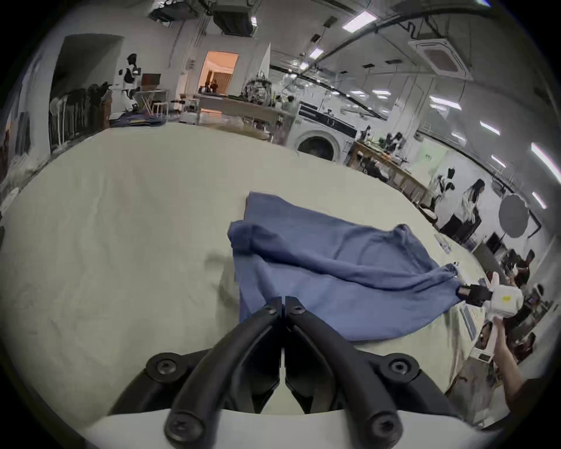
Any idea how far the surface at (198, 186) is from the surface at (402, 221)? -> 790 mm
From the viewpoint of this shot, is the surface at (218, 158) under 300 mm away? -> no
Please give distance of the surface at (187, 188) from the surface at (387, 207). -> 793 mm
How distant is the surface at (197, 229) from the surface at (312, 224)? -> 222 mm
For this image, determine the depth of the surface at (197, 229). -> 245 mm
Give me the range from the camera to the surface at (312, 224). -> 344 mm
Depth estimate for the surface at (402, 221), please. -> 626 mm
Of the surface at (198, 186) and the surface at (387, 207), which has the smaller depth? -> the surface at (198, 186)
